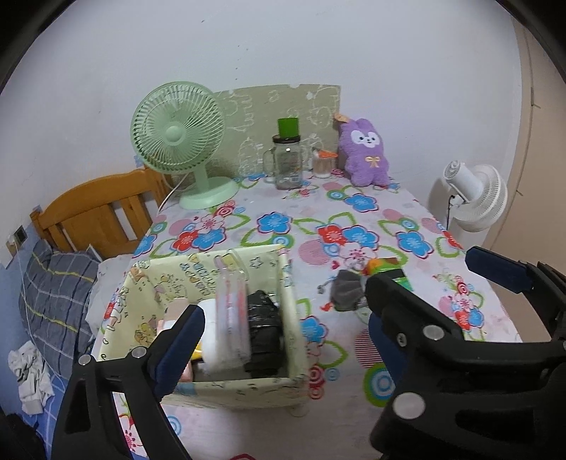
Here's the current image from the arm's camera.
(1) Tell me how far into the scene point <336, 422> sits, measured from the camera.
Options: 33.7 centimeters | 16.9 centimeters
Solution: 16.9 centimeters
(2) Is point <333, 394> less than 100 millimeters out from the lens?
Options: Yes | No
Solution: No
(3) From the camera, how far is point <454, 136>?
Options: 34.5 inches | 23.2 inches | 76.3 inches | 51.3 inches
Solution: 23.2 inches
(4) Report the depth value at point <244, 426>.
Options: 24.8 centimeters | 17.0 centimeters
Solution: 17.0 centimeters
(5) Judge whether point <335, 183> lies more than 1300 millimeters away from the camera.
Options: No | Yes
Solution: No
